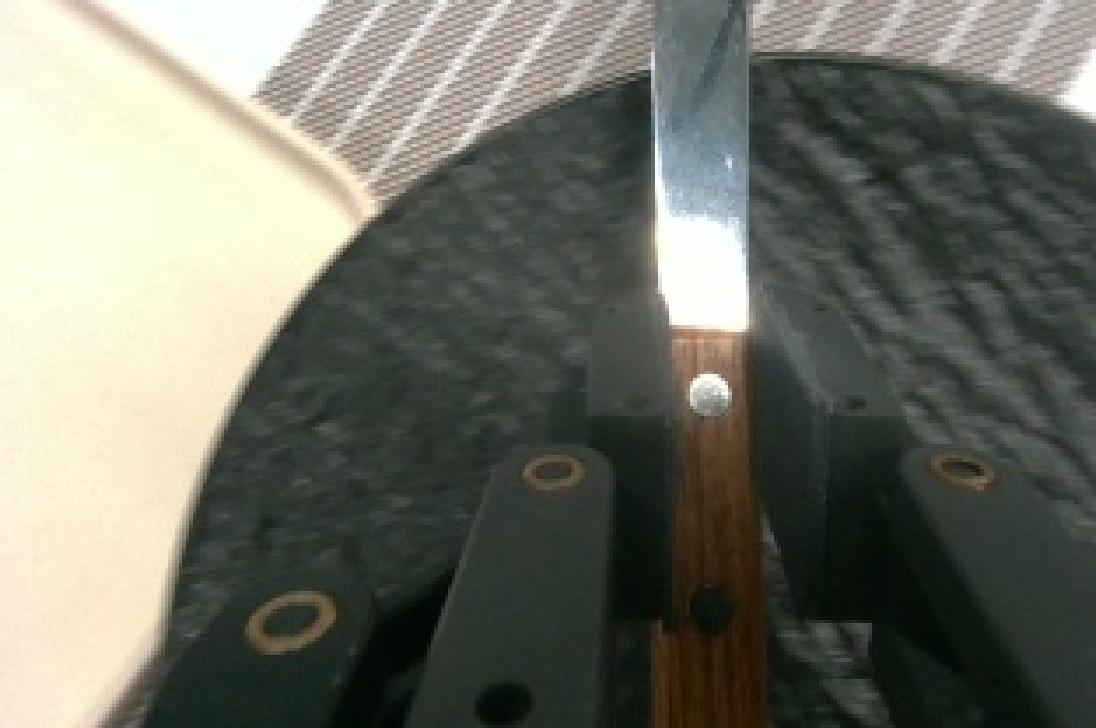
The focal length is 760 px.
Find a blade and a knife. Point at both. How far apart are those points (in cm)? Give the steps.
Blade: at (698, 54), depth ≈ 10.3 cm
Knife: at (709, 649), depth ≈ 8.8 cm
Gap in the image plane ≈ 7.4 cm
Depth gap = 10.3 - 8.8 = 1.5 cm
Distance = √(gap in the image plane² + depth gap²) = √(7.4² + 1.5²) = 7.6 cm
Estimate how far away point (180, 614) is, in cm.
12.8
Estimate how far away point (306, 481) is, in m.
0.135
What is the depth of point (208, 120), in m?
0.173
